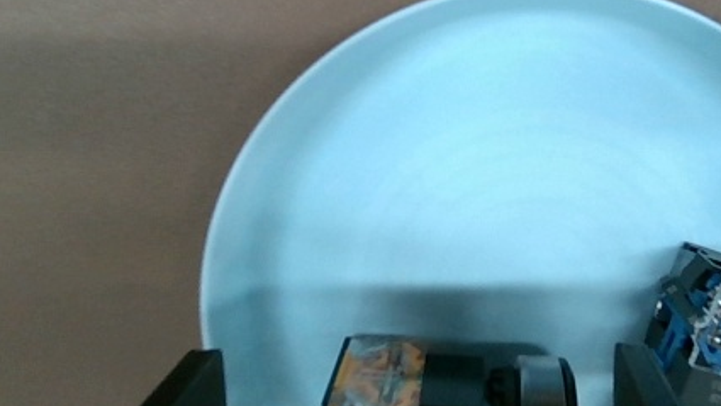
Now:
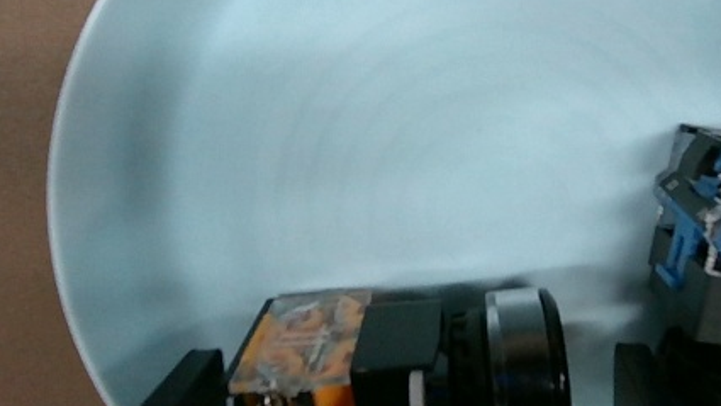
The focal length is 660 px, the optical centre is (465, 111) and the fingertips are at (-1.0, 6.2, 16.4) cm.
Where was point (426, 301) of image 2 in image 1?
[472, 355]
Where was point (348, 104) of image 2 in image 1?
[431, 198]
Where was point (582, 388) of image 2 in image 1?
out of view
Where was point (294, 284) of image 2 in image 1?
[367, 327]
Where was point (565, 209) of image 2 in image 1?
[586, 296]
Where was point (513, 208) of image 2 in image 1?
[546, 289]
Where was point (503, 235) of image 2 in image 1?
[535, 309]
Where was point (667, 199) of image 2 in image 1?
[666, 299]
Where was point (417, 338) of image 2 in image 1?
[468, 387]
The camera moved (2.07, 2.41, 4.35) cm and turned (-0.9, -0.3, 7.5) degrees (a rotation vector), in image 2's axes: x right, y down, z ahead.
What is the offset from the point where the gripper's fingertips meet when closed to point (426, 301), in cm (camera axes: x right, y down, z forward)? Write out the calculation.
Match in image 1: (472, 355)
Lens distortion: small
With the camera's turn undone = (472, 355) rotated by (0.9, 0.3, -7.5) degrees = (506, 340)
Shift in x = 506 − 426 = 80 px
Pixels from centre = 506 − 465 = 41 px
Depth = (focal length × move right − pixels from centre × move ahead) ÷ shift = (660 × 2.07 − 41 × 4.35) ÷ 80 = (1366.2 − 178.35) ÷ 80 = 1187.85 ÷ 80 = 14.8 cm
Right of the camera = (x − centre x) × depth ÷ focal length = (426 − 465) × 14.8 ÷ 660 = -0.9 cm
Down from the camera = (y − centre y) × depth ÷ focal length = (301 − 111) × 14.8 ÷ 660 = 4.3 cm
From the fingertips = (right, down, depth) − fingertips = (-0.9, 4.3, 14.8) − (-1.0, 6.2, 16.4) = (0.1, -1.9, -1.6) cm
Between the fingers? no
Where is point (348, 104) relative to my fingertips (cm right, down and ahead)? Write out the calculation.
Match in image 1: (431, 198)
Lens distortion: small
With the camera's turn undone = (431, 198) rotated by (0.9, 0.3, -7.5) degrees = (445, 191)
Shift in x = 445 − 348 = 97 px
Pixels from centre = 445 − 465 = -20 px
Depth = (focal length × move right − pixels from centre × move ahead) ÷ shift = (660 × 2.07 − (-20) × 4.35) ÷ 97 = (1366.2 − (-87)) ÷ 97 = 1453.2 ÷ 97 = 15.0 cm
Right of the camera = (x − centre x) × depth ÷ focal length = (348 − 465) × 15.0 ÷ 660 = -2.7 cm
Down from the camera = (y − centre y) × depth ÷ focal length = (104 − 111) × 15.0 ÷ 660 = -0.2 cm
From the fingertips = (right, down, depth) − fingertips = (-2.7, -0.2, 15.0) − (-1.0, 6.2, 16.4) = (-1.7, -6.4, -1.4) cm
Between the fingers? no
